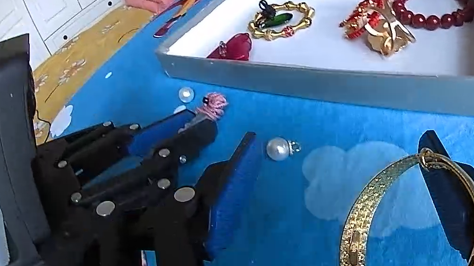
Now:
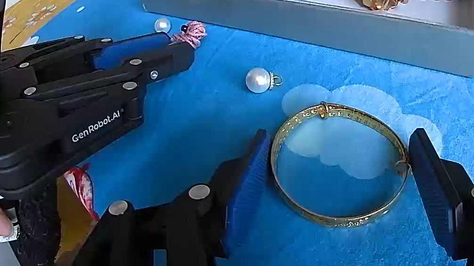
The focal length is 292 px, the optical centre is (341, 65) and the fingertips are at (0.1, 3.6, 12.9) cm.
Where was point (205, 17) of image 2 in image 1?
[225, 82]
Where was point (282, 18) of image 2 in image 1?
[296, 82]
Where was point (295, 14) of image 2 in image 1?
[307, 78]
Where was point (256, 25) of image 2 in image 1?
[273, 88]
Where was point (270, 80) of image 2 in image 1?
[290, 148]
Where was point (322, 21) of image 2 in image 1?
[333, 82]
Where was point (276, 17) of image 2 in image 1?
[290, 81]
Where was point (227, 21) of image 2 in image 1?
[245, 85]
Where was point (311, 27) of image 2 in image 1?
[324, 87]
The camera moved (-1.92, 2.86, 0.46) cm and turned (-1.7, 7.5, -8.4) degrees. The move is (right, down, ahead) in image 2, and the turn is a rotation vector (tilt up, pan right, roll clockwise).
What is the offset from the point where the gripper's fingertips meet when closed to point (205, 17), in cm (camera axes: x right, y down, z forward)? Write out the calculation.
Match in image 1: (225, 82)
Lens distortion: too large to triangulate
Estimated depth ≈ 20.6 cm
Right of the camera ≈ -10.5 cm
Down from the camera ≈ -3.7 cm
Offset = (right, down, depth) - fingertips = (-10.5, -3.7, 20.6) - (0.1, 3.6, 12.9) = (-10.6, -7.3, 7.7) cm
Is that point where the fingertips would close? no
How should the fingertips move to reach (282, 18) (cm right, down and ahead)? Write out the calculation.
Match in image 1: (296, 82)
Lens distortion: small
Corrected for the turn = (296, 82) rotated by (1.7, -7.5, 8.4) degrees = (255, 64)
Parallax in y = 64 - 18 = 46 px
Pixels from centre = 64 - 65 = -1 px
Depth = (focal length · move down - pixels from centre · move ahead) / parallax = (292 · 2.86 - (-1) · 0.46) / 46 = (835.12 - (-0.46)) / 46 = 835.58 / 46 = 18.2 cm
Right of the camera = (x - centre x) · depth / focal length = (282 - 341) · 18.2 / 292 = -3.7 cm
Down from the camera = (y - centre y) · depth / focal length = (18 - 65) · 18.2 / 292 = -2.9 cm
Offset = (right, down, depth) - fingertips = (-3.7, -2.9, 18.2) - (0.1, 3.6, 12.9) = (-3.8, -6.5, 5.3) cm
Is that point where the fingertips would close? no
